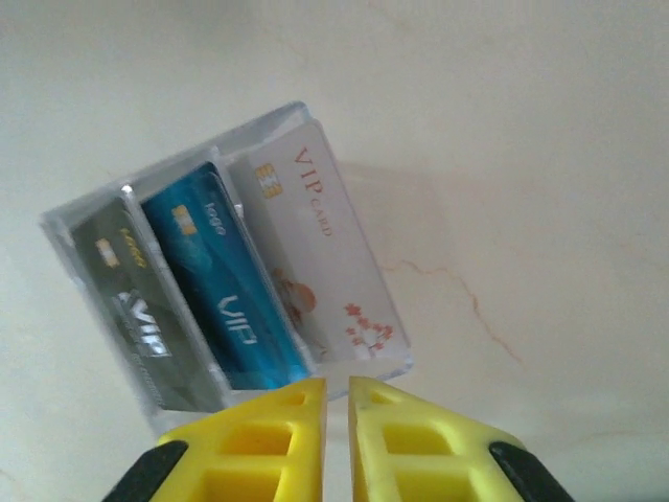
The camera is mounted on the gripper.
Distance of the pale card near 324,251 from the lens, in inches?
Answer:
5.7 inches.
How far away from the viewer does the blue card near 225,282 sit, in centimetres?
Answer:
15.3 centimetres.
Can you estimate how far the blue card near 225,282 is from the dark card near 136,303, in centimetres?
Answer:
4.2 centimetres.
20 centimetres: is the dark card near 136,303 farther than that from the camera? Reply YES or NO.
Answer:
NO.
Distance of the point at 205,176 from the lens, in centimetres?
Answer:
13.9 centimetres.
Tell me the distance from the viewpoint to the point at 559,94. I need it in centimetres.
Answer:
21.2 centimetres.
